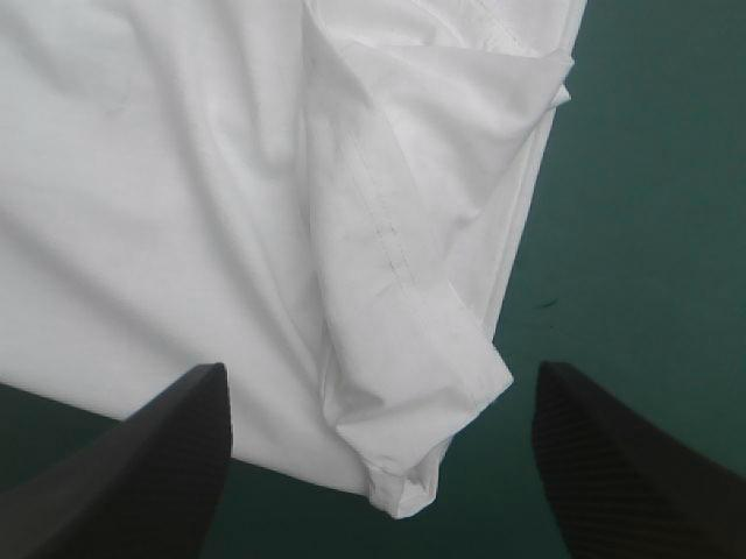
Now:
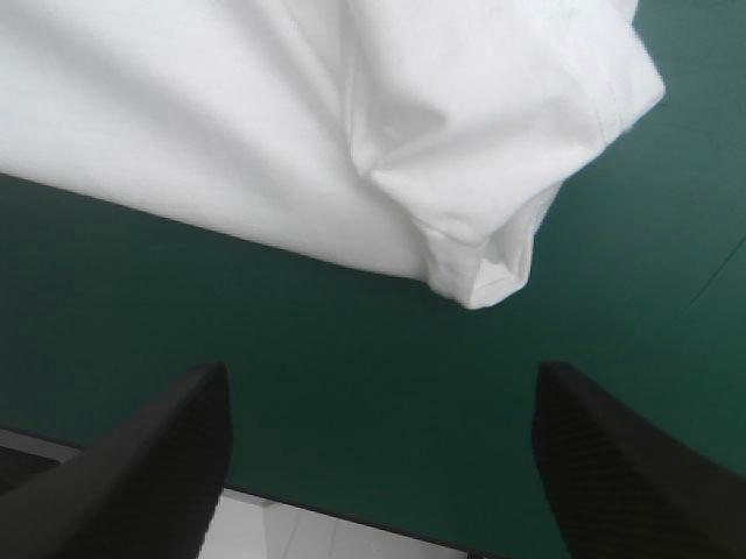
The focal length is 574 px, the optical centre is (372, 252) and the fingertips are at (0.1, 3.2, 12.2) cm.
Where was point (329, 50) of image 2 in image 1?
[313, 342]
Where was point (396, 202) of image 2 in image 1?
[350, 445]
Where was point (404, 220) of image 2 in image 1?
[355, 456]
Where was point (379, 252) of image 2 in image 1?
[336, 475]
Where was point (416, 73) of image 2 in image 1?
[367, 375]
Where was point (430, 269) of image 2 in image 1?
[370, 490]
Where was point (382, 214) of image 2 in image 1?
[341, 451]
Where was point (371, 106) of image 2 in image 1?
[338, 384]
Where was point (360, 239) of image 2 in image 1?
[324, 465]
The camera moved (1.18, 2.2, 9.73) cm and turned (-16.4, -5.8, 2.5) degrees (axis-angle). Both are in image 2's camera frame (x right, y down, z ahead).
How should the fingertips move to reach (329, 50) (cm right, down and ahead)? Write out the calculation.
In image 1: (313, 342)
Lens distortion: small
Corrected for the turn = (313, 342) rotated by (16.4, 5.8, -2.5) degrees = (372, 178)
Disparity in y = 178 - 50 = 128 px
Pixels from centre = 178 - 252 = -74 px
Depth = (focal length * move down - pixels from centre * move ahead) / disparity = (574 * 2.2 - (-74) * 9.73) / 128 = (1262.8 - (-720.02)) / 128 = 1982.82 / 128 = 15.5 cm
Right of the camera = (x - centre x) * depth / focal length = (329 - 372) * 15.5 / 574 = -1.2 cm
Down from the camera = (y - centre y) * depth / focal length = (50 - 252) * 15.5 / 574 = -5.5 cm
Offset = (right, down, depth) - fingertips = (-1.2, -5.5, 15.5) - (0.1, 3.2, 12.2) = (-1.3, -8.7, 3.3) cm
Between the fingers? no
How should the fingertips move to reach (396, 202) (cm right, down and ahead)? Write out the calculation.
In image 1: (350, 445)
Lens distortion: small
Corrected for the turn = (350, 445) rotated by (16.4, 5.8, -2.5) degrees = (413, 273)
Disparity in y = 273 - 202 = 71 px
Pixels from centre = 273 - 252 = 21 px
Depth = (focal length * move down - pixels from centre * move ahead) / disparity = (574 * 2.2 - 21 * 9.73) / 71 = (1262.8 - 204.33) / 71 = 1058.47 / 71 = 14.9 cm
Right of the camera = (x - centre x) * depth / focal length = (396 - 372) * 14.9 / 574 = 0.6 cm
Down from the camera = (y - centre y) * depth / focal length = (202 - 252) * 14.9 / 574 = -1.3 cm
Offset = (right, down, depth) - fingertips = (0.6, -1.3, 14.9) - (0.1, 3.2, 12.2) = (0.5, -4.5, 2.7) cm
Between the fingers? no
